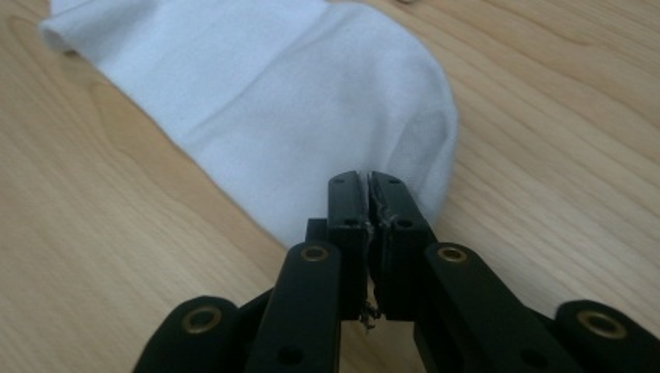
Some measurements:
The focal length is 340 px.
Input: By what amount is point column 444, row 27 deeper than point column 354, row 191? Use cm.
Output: 4.6 cm
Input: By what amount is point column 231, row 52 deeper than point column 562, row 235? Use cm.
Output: 2.4 cm
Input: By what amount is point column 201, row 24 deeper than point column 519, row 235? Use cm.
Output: 3.2 cm
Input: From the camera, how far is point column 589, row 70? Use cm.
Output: 12.6 cm
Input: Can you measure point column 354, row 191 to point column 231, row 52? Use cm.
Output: 8.3 cm
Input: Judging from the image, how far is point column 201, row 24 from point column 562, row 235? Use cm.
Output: 15.9 cm
